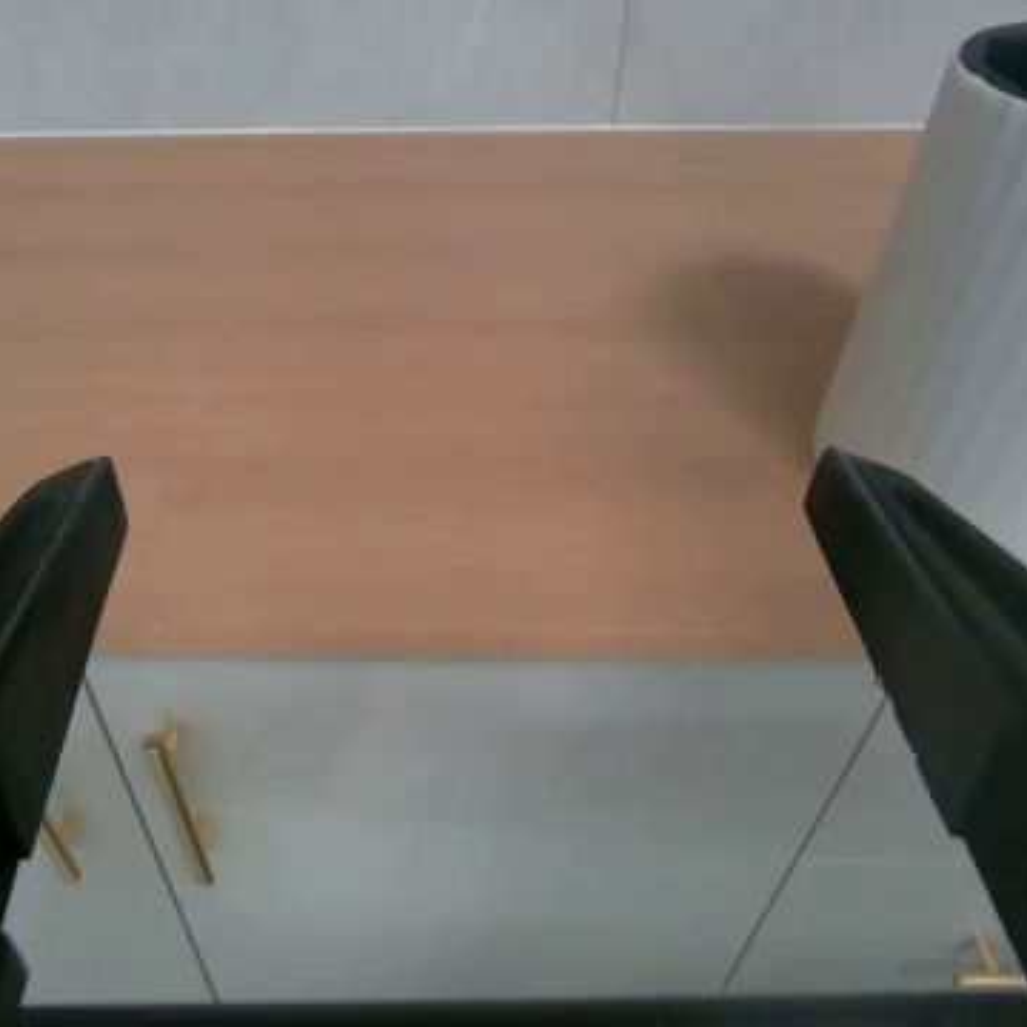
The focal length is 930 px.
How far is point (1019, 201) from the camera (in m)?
0.331
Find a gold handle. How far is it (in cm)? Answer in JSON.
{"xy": [161, 743], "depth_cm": 46.9}
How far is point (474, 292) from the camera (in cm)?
63.7
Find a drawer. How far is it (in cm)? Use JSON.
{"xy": [509, 825], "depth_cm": 55.6}
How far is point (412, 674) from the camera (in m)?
0.420
